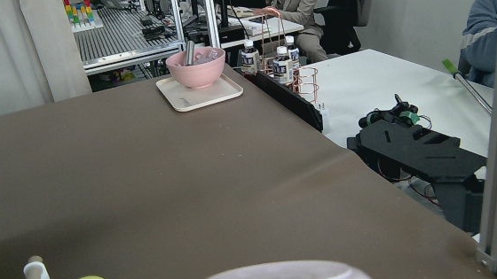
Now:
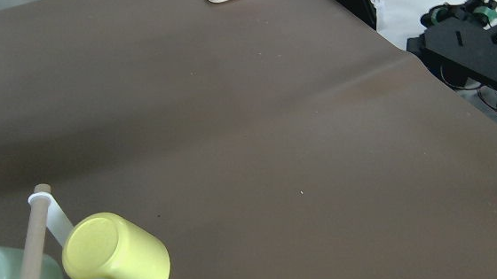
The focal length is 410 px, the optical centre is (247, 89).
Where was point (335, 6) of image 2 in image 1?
[286, 113]
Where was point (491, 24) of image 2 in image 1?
[414, 125]
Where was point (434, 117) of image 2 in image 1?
[372, 202]
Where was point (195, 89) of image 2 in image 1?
[163, 187]
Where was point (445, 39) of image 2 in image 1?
[376, 137]
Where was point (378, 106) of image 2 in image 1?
[325, 195]
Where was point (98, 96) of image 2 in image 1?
[69, 198]
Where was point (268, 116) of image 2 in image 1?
[230, 209]
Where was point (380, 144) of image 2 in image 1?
[328, 228]
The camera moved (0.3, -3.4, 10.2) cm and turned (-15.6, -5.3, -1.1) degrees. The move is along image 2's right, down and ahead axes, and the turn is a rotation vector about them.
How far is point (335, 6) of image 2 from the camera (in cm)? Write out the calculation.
Match in image 1: (286, 113)
Lens distortion: small
Corrected for the turn = (286, 113) rotated by (15.6, 5.3, 1.1) degrees = (327, 1)
Parallax in x = 327 − 335 = -8 px, too small to triangulate
Depth by eye ≈ 85.3 cm
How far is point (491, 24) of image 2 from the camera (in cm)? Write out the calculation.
Match in image 1: (414, 125)
Lens distortion: small
Corrected for the turn = (414, 125) rotated by (15.6, 5.3, 1.1) degrees = (463, 15)
Parallax in x = 463 − 491 = -28 px
Pixels from centre = 463 − 247 = 216 px
Depth = (focal length × move right − pixels from centre × move ahead) ÷ parallax = (410 × 0.3 − 216 × 10.2) ÷ (-28) = (123 − 2203.2) ÷ (-28) = -2080.2 ÷ (-28) = 74.3 cm
